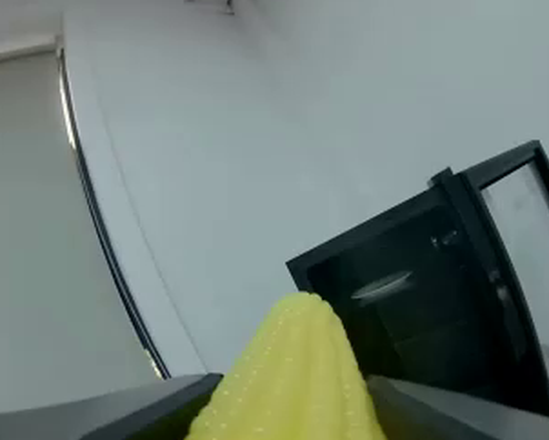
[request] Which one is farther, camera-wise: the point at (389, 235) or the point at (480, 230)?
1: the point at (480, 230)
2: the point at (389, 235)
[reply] 2: the point at (389, 235)
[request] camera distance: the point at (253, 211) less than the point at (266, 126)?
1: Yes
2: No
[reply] 1: Yes
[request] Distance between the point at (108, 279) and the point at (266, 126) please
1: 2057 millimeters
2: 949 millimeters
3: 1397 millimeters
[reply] 2: 949 millimeters
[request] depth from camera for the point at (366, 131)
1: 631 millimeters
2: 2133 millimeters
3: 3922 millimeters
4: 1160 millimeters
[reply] 4: 1160 millimeters
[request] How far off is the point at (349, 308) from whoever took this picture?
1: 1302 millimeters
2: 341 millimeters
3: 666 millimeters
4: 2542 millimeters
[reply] 3: 666 millimeters
